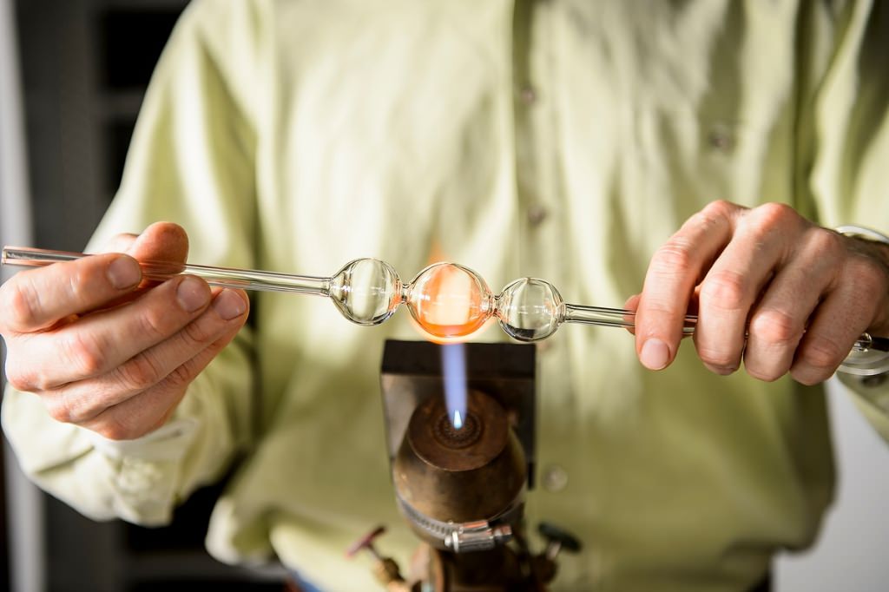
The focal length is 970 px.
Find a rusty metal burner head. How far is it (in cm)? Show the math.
Position in the image: (458, 469)
Edge pixels: (434, 543), (484, 394)
Size in the image = sqrt((484 - 434)^2 + (543 - 394)^2) = 157 px
True size: about 5.8 cm
Distance from the camera = focal length * true size / size in the image = 970 * 5.8 / 157 = 35.8 cm
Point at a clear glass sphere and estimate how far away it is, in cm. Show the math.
Position in the image: (449, 300)
Edge pixels: (409, 292), (490, 308)
Size in the image = sqrt((490 - 409)^2 + (308 - 292)^2) = 83 px
True size: about 3.1 cm
Distance from the camera = focal length * true size / size in the image = 970 * 3.1 / 83 = 36.2 cm
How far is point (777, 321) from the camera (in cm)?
34.3
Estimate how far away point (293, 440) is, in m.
0.499
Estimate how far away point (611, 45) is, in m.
0.502
